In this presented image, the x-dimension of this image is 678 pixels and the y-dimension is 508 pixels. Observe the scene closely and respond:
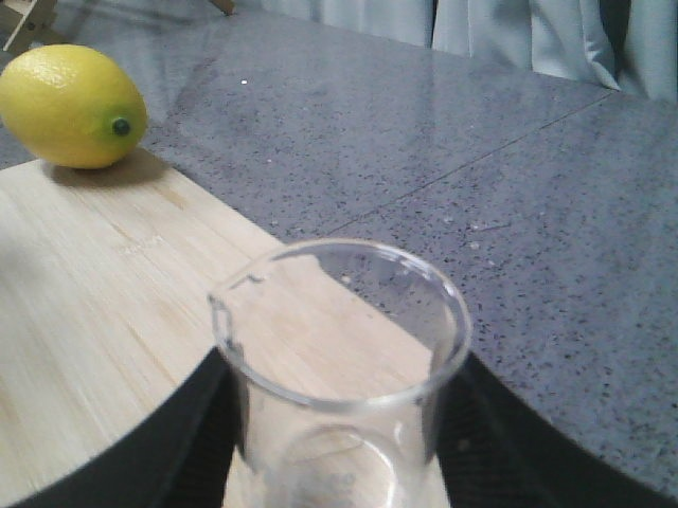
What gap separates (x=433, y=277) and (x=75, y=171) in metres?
0.246

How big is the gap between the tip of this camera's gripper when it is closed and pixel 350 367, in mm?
8

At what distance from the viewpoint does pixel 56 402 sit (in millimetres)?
161

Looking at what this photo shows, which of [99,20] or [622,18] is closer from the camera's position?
[622,18]

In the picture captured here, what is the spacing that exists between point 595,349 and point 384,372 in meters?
0.108

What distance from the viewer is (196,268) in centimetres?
21.5

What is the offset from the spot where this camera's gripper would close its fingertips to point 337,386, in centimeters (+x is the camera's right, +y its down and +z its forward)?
(-0.2, 0.2, 0.6)

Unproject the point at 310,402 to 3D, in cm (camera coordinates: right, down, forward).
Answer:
(-0.5, 2.5, 8.2)

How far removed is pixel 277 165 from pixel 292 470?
246mm

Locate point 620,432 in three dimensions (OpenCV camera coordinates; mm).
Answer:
(87, 59, 164)

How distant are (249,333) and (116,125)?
0.614 ft

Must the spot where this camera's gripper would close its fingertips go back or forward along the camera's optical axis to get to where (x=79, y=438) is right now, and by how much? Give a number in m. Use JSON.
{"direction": "forward", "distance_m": 0.033}

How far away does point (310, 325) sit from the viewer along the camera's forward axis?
125mm

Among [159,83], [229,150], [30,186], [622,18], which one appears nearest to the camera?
[30,186]

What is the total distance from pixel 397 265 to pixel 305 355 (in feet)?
0.101

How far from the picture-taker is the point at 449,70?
18.89 inches

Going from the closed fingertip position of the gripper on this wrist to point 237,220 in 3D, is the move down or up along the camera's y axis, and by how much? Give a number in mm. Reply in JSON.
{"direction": "up", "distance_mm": 42}

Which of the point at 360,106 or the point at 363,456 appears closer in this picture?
the point at 363,456

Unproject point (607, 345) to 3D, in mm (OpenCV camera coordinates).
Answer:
(98, 38, 194)

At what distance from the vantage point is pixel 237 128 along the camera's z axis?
1.265 ft

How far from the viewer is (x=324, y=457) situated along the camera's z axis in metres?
0.105

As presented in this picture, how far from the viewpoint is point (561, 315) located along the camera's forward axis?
0.208 m

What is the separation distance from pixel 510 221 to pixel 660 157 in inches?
4.94

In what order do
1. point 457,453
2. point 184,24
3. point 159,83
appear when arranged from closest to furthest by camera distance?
point 457,453 → point 159,83 → point 184,24

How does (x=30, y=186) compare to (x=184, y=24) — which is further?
(x=184, y=24)

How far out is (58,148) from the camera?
262mm

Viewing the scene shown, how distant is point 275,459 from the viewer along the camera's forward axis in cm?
10.6
